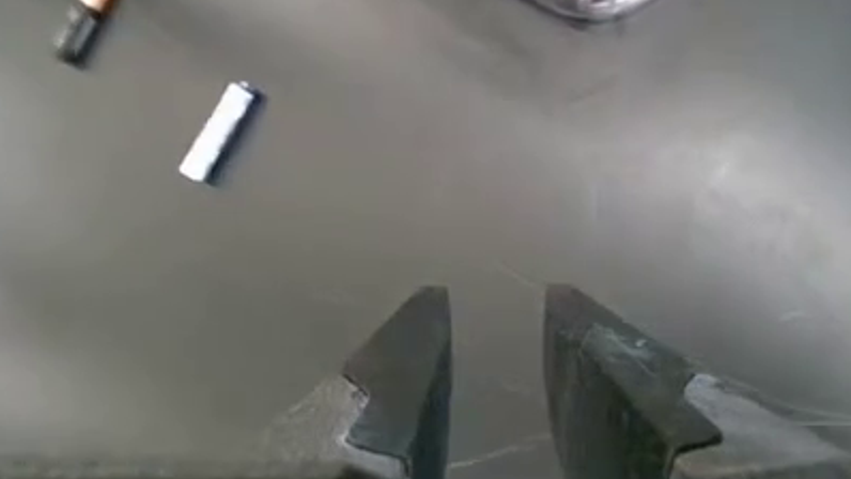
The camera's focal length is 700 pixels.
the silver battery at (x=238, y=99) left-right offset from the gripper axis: 3.4 inches to the left
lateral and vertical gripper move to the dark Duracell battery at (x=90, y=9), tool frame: 6.8 inches to the left, 0.9 inches up
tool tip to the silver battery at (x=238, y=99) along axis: 7.4 inches
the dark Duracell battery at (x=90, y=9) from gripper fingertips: 11.9 inches
